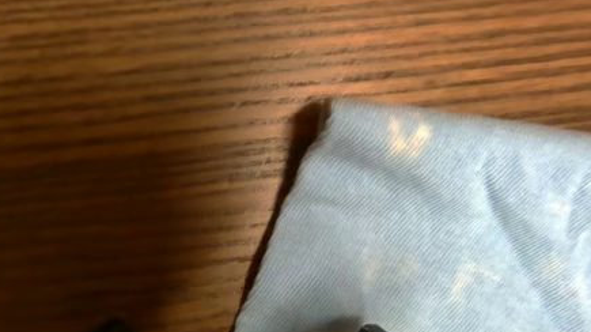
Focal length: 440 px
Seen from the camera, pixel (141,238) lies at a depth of 9.4 centimetres.
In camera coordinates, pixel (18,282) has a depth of 8.8 centimetres.
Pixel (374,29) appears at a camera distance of 10.6 centimetres.
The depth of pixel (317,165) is 9.8 centimetres.
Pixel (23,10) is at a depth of 8.9 centimetres.
